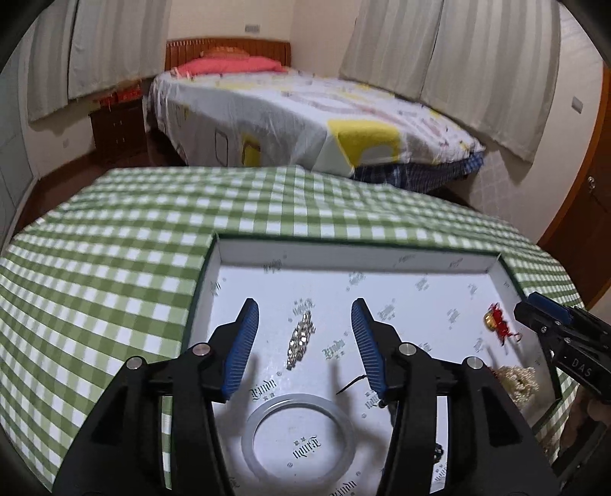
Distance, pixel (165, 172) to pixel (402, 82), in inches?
66.3 in
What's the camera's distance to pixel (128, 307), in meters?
0.151 m
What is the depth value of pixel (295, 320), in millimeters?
173 mm
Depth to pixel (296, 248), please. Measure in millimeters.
195 mm
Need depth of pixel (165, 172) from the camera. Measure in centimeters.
35.0 cm
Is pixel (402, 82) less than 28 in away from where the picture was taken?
no
